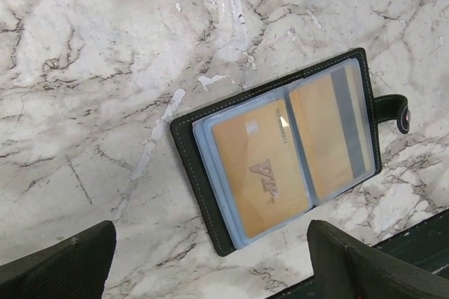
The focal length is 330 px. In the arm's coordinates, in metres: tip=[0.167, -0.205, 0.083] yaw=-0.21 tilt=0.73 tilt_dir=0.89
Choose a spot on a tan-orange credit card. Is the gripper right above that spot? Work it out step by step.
Tan-orange credit card: at (252, 136)
Where the gripper would land: (171, 189)
Error right in the image ≈ 0.052 m
Error up in the image ≈ 0.035 m
Image right, in the arm's axes = (cos(yaw), sin(yaw)) = (cos(-0.21), sin(-0.21)) = (0.978, -0.208)
Image up, in the arm's axes = (-sin(yaw), cos(yaw)) = (0.208, 0.978)
Move = error right × image right + error up × image up = 0.052 × (0.978, -0.208) + 0.035 × (0.208, 0.978) = (0.058, 0.023) m
New position = tip + move = (0.167, -0.205) + (0.058, 0.023) = (0.225, -0.182) m
Length of the move = √(0.058² + 0.023²) = 0.062 m
Lined up (within 0.02 m)? 0.062 ≥ 0.02, so no
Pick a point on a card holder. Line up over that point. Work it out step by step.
Card holder: at (278, 145)
Where the gripper would land: (171, 189)
Error right in the image ≈ 0.072 m
Error up in the image ≈ 0.028 m
Image right, in the arm's axes = (cos(yaw), sin(yaw)) = (cos(-0.21), sin(-0.21)) = (0.978, -0.208)
Image up, in the arm's axes = (-sin(yaw), cos(yaw)) = (0.208, 0.978)
Move = error right × image right + error up × image up = 0.072 × (0.978, -0.208) + 0.028 × (0.208, 0.978) = (0.076, 0.012) m
New position = tip + move = (0.167, -0.205) + (0.076, 0.012) = (0.243, -0.193) m
Length of the move = √(0.076² + 0.012²) = 0.077 m
Lined up before the move (within 0.02 m)? 0.077 ≥ 0.02, so no
